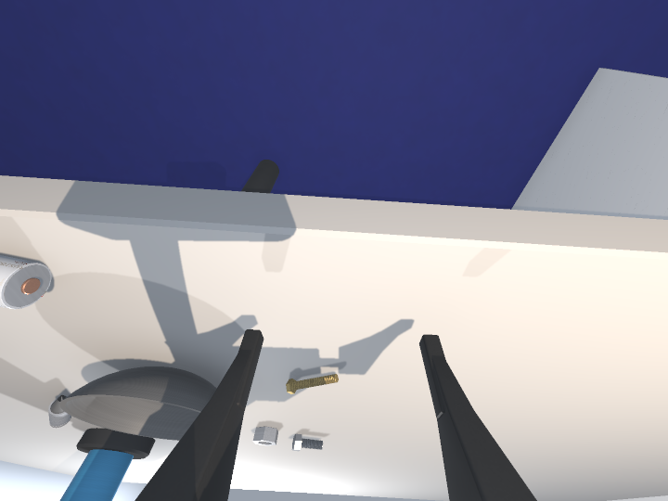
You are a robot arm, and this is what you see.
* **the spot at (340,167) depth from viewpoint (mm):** 1030
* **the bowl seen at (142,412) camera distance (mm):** 218
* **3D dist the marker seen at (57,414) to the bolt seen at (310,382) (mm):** 257
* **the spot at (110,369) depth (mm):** 199
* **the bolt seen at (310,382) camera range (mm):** 186
